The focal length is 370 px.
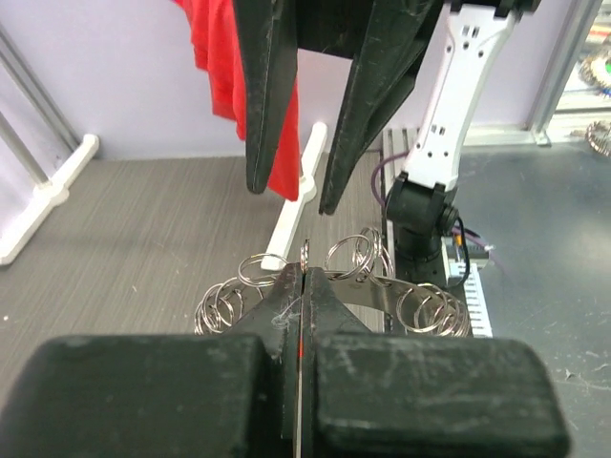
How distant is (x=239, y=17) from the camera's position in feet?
0.404

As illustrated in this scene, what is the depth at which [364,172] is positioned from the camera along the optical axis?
711 mm

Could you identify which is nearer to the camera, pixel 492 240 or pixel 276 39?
pixel 276 39

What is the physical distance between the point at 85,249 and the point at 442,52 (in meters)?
0.731

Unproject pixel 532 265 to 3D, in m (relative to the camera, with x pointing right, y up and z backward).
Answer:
(0.329, -0.051, -0.538)

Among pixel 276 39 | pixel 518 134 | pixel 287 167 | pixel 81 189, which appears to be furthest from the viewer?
pixel 81 189

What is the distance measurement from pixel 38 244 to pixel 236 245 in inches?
15.24

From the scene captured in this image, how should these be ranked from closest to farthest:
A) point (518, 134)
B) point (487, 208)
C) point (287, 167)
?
point (287, 167) < point (487, 208) < point (518, 134)

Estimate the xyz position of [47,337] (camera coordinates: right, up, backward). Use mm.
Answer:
(-391, -161, -559)

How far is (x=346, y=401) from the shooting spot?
0.032 m

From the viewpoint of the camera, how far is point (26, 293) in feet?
2.031

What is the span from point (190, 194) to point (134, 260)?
0.168 metres

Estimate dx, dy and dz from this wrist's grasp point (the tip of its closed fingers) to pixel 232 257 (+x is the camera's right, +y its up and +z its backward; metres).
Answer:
(-0.118, -0.027, -0.468)

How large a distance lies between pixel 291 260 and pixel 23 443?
22.37 inches

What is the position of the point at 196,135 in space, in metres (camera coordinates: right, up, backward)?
(-0.246, 0.213, -0.838)

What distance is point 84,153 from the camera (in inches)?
33.09

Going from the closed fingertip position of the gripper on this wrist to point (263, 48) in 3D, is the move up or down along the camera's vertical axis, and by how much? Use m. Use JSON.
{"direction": "up", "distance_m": 0.079}

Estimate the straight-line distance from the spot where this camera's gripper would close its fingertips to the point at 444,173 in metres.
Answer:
0.349

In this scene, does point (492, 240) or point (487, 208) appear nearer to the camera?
point (492, 240)

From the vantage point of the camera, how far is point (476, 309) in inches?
19.88

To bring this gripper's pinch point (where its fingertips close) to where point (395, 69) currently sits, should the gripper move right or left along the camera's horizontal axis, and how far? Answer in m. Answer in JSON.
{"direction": "right", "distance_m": 0.032}

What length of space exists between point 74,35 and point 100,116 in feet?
0.576

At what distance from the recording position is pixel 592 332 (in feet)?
1.527

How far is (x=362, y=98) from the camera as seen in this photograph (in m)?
0.126

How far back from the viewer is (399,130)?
779 mm

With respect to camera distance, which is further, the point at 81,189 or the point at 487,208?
the point at 81,189

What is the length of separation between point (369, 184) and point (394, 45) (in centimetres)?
57.9
